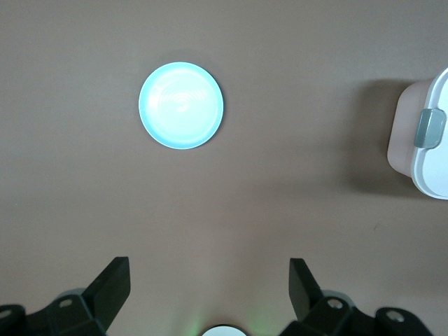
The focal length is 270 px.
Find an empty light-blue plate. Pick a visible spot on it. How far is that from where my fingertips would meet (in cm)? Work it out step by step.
Where the fingertips would meet: at (209, 273), depth ≈ 16.4 cm
Empty light-blue plate: at (182, 106), depth ≈ 59.7 cm
Forward = object depth - fingertip depth = 59.7 - 16.4 = 43.3 cm
Right of the fingertips ≈ -8.6 cm
Down from the fingertips ≈ -20.5 cm
Total distance = √(forward² + right² + down²) = √(43.3² + (-8.6)² + (-20.5)²) = 48.7 cm
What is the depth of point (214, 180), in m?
0.638
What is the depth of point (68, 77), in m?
0.599
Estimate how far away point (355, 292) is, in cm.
68.8
